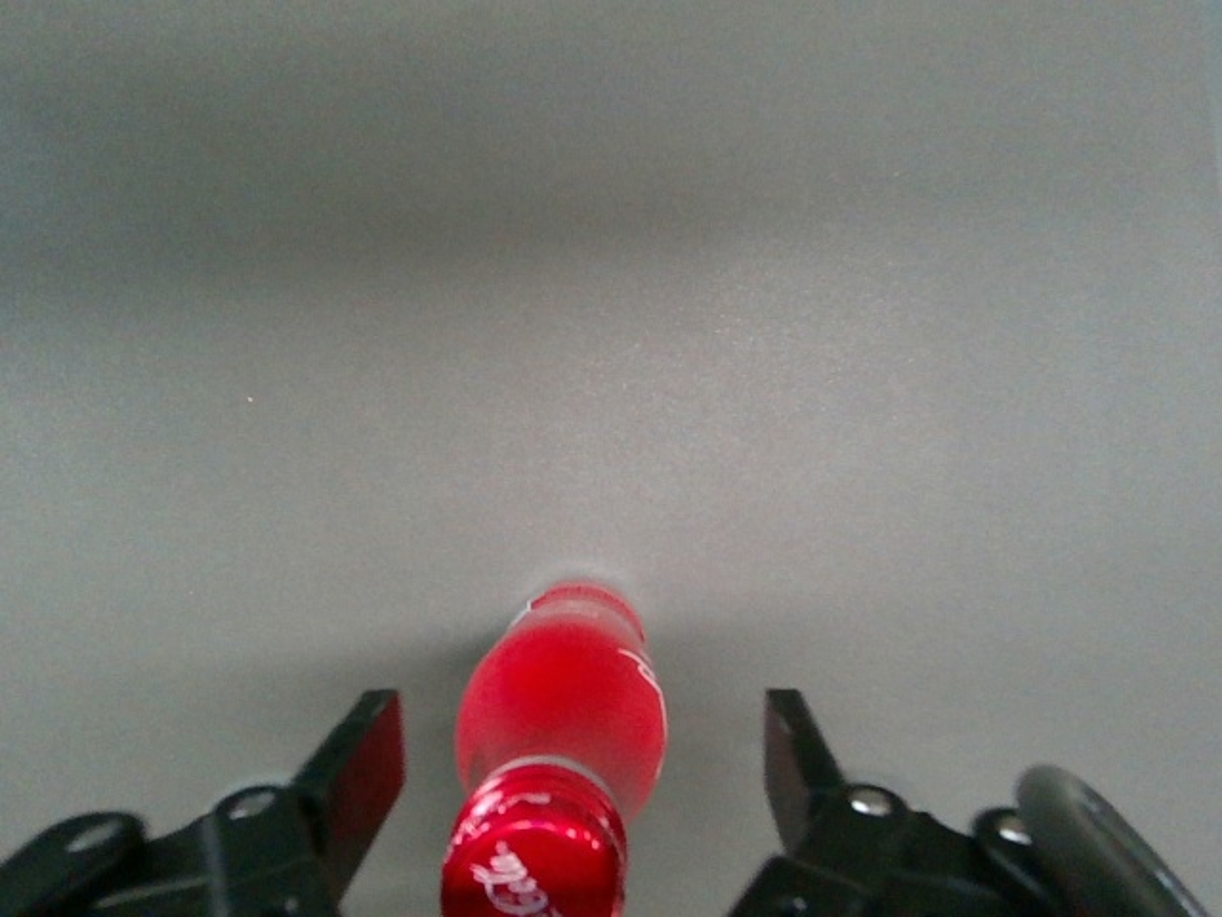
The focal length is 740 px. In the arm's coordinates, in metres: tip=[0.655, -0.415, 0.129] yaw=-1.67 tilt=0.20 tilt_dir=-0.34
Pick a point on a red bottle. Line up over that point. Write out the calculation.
Red bottle: pixel (558, 734)
Where the gripper would land: (573, 712)
Error right in the picture ≈ -0.003 m
Error up in the picture ≈ 0.001 m
Picture right, in the arm's axes = (cos(yaw), sin(yaw)) = (cos(-1.67), sin(-1.67)) = (-0.099, -0.995)
Picture up, in the arm's axes = (-sin(yaw), cos(yaw)) = (0.995, -0.099)
Move = error right * picture right + error up * picture up = -0.003 * (-0.099, -0.995) + 0.001 * (0.995, -0.099) = (0.001, 0.003) m
Goal = tip + move = (0.655, -0.415) + (0.001, 0.003) = (0.656, -0.412) m
Length of the move = sqrt(0.001^2 + 0.003^2) = 0.003 m
Already lined up (within 0.02 m)? 0.003 < 0.02, so yes
